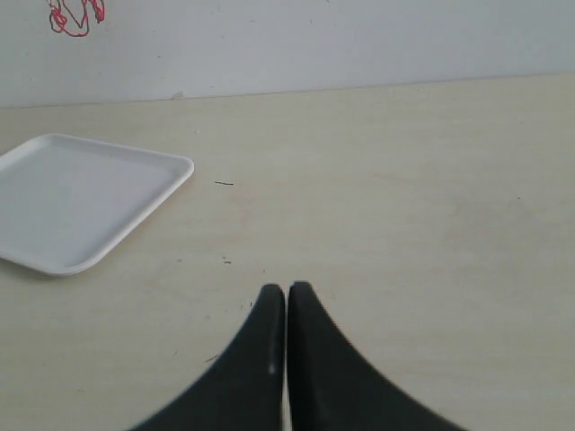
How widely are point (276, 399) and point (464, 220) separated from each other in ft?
1.24

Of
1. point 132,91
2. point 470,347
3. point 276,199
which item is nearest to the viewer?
point 470,347

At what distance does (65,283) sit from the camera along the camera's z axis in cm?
37.8

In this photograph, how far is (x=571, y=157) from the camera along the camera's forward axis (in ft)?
1.58

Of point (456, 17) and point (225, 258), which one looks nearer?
point (225, 258)

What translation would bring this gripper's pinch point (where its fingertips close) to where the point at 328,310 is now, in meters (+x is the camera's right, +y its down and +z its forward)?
(0.032, 0.053, 0.215)

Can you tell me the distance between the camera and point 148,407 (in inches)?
11.16

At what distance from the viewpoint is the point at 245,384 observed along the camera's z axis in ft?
0.23

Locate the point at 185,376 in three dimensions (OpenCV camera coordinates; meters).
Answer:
(-0.067, 0.120, 0.299)

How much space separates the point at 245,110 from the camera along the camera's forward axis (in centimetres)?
64.2

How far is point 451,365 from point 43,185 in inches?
18.00

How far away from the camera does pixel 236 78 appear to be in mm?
675

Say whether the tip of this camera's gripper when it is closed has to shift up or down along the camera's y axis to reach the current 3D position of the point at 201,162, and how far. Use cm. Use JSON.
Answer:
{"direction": "up", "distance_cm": 7.5}

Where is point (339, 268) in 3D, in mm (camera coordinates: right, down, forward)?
(44, 60, 370)

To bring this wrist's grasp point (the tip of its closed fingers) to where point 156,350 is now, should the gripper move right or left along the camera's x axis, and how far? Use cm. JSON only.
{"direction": "left", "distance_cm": 9.1}

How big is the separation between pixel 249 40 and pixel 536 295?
492mm

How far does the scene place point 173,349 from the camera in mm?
316

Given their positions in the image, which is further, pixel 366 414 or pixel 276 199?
pixel 276 199

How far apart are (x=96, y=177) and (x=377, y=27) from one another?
0.42 m

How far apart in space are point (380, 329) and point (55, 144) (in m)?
0.49

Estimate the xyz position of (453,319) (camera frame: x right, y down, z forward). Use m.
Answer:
(0.120, 0.088, 0.321)

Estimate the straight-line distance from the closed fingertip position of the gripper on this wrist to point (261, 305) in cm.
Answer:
2.1

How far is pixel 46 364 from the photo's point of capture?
31.5 centimetres

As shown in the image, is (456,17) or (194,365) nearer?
(194,365)

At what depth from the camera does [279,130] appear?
585 millimetres

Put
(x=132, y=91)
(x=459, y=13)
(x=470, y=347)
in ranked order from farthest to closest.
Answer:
(x=132, y=91), (x=459, y=13), (x=470, y=347)

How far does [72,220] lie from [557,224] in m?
0.46
